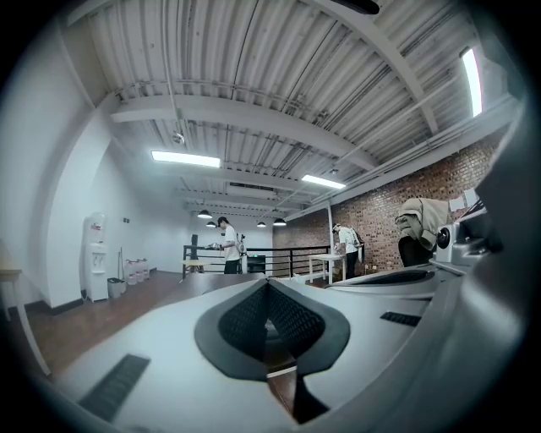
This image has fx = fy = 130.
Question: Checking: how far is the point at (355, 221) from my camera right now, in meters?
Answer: It's about 3.396 meters away.

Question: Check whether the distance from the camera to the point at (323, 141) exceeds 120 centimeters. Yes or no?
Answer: Yes.

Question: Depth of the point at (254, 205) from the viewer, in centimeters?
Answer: Roughly 523.1 centimeters.

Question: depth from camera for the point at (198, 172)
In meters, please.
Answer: It's roughly 2.915 meters from the lens.

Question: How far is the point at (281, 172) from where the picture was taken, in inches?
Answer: Its depth is about 135.6 inches.

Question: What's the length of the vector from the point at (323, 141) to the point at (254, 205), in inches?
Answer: The distance is about 149.7 inches.

